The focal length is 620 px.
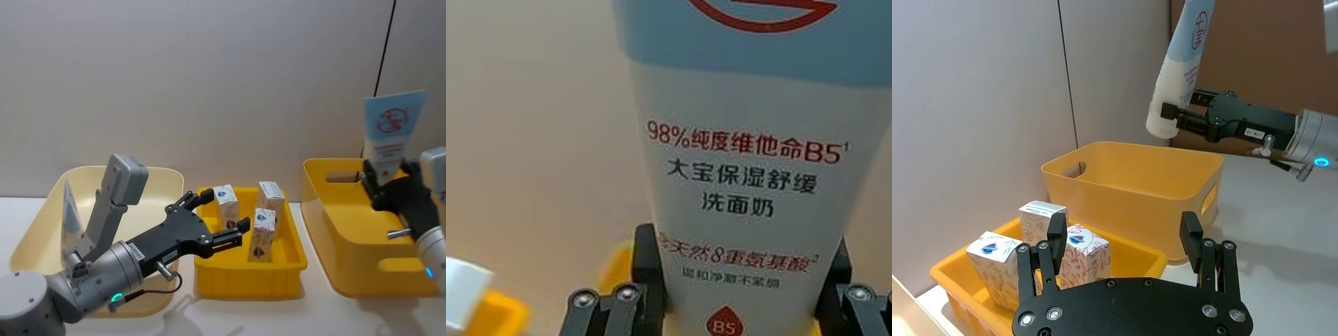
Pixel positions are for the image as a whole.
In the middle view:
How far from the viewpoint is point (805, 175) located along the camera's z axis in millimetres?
138

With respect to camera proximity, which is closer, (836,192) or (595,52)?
(836,192)

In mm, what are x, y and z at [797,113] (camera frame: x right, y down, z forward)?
(27, -12, 129)

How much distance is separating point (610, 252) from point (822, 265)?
328 mm

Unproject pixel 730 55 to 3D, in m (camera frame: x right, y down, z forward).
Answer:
(0.012, -0.023, 0.123)

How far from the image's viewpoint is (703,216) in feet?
0.478

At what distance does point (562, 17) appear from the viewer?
418 millimetres

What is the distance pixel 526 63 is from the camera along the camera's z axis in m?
0.432

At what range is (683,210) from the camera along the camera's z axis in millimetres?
147

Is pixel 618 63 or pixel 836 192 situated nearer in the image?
pixel 836 192

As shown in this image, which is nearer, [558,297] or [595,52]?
[595,52]

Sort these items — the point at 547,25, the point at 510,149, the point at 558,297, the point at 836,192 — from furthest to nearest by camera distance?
the point at 558,297
the point at 510,149
the point at 547,25
the point at 836,192

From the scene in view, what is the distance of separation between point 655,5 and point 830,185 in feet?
0.186

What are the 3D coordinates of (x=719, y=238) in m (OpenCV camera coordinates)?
(0.012, 0.016, 0.147)

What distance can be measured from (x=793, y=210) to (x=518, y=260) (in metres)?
0.371

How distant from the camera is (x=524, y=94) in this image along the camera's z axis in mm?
439

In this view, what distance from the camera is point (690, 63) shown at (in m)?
0.126

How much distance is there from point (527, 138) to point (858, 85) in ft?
1.162

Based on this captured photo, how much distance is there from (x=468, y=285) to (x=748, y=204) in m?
0.255

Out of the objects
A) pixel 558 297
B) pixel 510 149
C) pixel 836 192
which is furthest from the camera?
pixel 558 297

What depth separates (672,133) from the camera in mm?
139

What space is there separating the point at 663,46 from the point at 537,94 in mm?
327

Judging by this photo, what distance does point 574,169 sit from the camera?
450 mm
